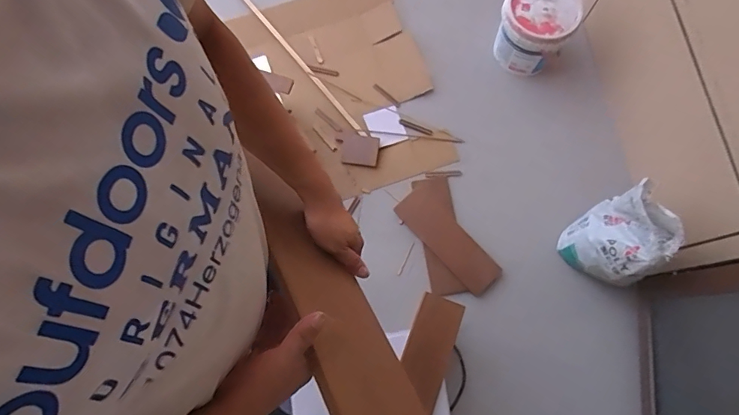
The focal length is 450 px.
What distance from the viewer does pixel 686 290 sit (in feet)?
4.07

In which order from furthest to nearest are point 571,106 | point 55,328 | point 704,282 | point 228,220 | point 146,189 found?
point 571,106
point 704,282
point 228,220
point 146,189
point 55,328

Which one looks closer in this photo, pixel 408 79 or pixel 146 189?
pixel 146 189

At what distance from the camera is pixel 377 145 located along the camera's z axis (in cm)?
162.0

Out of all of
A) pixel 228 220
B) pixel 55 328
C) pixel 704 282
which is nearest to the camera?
pixel 55 328

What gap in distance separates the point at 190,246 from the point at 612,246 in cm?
125.9

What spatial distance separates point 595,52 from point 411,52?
64.7 centimetres

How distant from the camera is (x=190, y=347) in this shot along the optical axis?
329mm

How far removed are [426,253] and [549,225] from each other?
1.432 feet

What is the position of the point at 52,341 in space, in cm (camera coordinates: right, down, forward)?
(-14.6, 6.2, 20.6)

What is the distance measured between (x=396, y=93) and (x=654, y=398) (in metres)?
1.29

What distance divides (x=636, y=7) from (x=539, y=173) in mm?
583

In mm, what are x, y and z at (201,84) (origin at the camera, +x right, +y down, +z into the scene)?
(-114, -84, 303)

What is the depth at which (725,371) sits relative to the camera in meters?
1.21

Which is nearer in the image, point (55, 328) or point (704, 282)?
point (55, 328)

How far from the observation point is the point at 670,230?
1155mm

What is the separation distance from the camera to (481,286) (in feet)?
4.75

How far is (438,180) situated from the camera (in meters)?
1.59

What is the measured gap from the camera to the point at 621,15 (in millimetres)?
1449

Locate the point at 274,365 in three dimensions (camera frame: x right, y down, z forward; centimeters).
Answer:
(-9.2, 15.3, 43.3)

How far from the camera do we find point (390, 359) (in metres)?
0.53

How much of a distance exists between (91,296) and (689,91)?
5.060 feet

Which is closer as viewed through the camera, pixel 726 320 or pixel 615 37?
pixel 726 320
